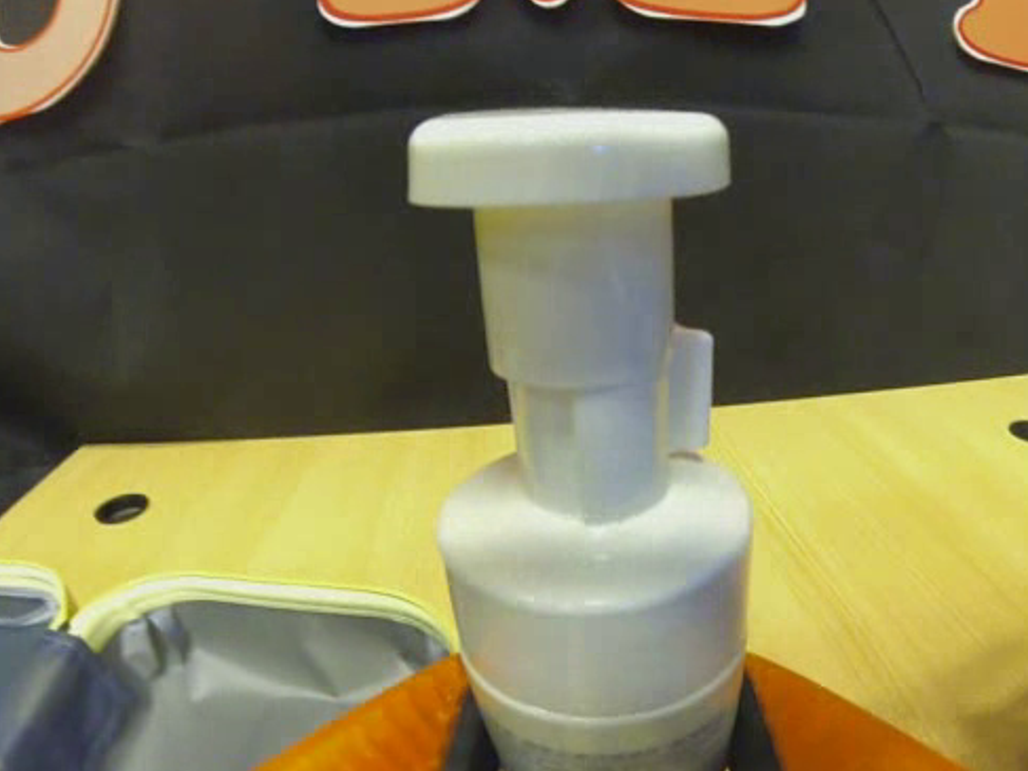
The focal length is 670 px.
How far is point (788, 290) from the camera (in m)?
0.598
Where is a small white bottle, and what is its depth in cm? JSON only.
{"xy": [594, 531], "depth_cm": 8.8}
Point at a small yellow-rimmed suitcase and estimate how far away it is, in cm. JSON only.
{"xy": [144, 679], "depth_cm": 28.0}
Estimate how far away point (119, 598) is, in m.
0.284
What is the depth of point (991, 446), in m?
0.541
